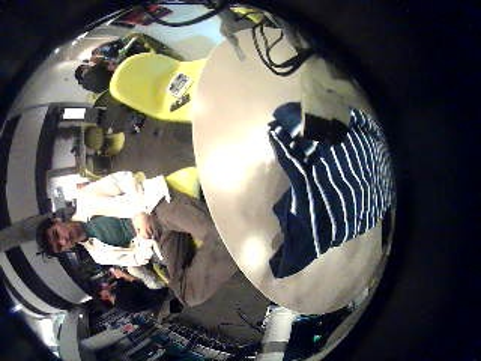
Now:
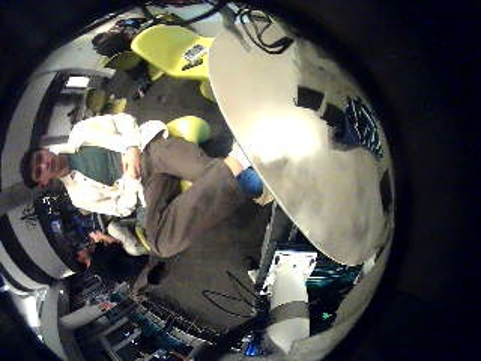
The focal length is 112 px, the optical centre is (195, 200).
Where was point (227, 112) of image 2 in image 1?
[222, 230]
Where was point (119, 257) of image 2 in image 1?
[142, 294]
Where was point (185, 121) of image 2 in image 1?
[185, 172]
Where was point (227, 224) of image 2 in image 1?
hidden
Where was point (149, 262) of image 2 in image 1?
[170, 294]
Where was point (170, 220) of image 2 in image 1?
[186, 284]
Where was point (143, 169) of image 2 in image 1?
[154, 230]
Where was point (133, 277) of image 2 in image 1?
[156, 309]
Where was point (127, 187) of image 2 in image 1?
[141, 243]
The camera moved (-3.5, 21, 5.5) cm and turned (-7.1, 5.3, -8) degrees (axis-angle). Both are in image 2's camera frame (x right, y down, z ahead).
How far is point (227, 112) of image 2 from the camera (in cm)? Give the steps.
In image 1: (222, 230)
Lens distortion: too large to triangulate
Depth by eye: about 17.8 cm
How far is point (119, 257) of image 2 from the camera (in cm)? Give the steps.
In image 1: (142, 294)
Lens distortion: too large to triangulate
Depth by eye: about 84.5 cm
